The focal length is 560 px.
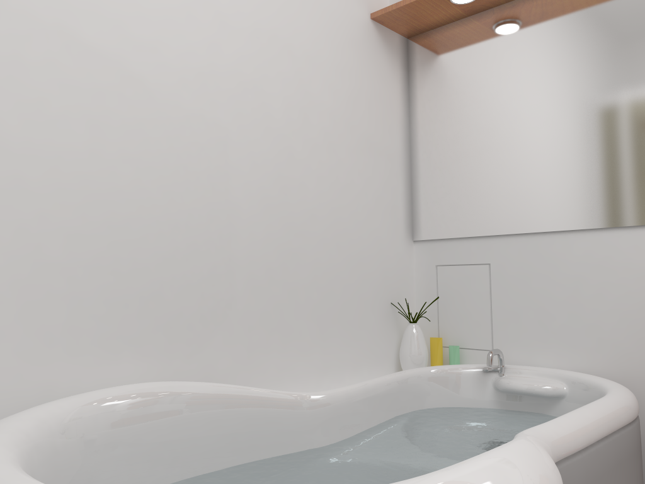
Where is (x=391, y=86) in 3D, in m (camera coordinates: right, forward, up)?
(0.29, 2.33, 0.65)

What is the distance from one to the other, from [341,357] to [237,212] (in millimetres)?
672

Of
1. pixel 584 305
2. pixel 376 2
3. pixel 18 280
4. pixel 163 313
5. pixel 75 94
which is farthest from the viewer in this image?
pixel 376 2

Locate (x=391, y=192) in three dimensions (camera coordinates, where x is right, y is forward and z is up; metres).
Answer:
(0.28, 2.28, 0.20)

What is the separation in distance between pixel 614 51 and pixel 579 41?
13 centimetres

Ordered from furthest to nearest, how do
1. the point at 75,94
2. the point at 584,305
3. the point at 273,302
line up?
the point at 584,305, the point at 273,302, the point at 75,94

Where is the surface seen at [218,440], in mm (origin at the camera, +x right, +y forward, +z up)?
(-257, 1378, -490)

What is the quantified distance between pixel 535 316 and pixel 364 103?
103 centimetres

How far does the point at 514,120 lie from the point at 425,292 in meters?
0.77

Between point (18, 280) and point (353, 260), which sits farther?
point (353, 260)

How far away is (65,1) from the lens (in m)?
1.34

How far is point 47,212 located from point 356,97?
49.4 inches

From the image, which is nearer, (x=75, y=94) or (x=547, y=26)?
(x=75, y=94)

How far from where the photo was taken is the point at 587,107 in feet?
6.30

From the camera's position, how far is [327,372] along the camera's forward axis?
1.94m

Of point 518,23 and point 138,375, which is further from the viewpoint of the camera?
point 518,23

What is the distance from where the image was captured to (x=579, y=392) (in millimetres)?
1753

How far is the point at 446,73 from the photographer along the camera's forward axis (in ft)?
7.54

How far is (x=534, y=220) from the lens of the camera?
2.03m

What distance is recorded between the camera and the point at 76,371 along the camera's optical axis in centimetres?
131

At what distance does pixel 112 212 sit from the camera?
4.57 ft

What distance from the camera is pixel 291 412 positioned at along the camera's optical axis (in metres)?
1.48

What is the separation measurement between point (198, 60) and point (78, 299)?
0.75 m
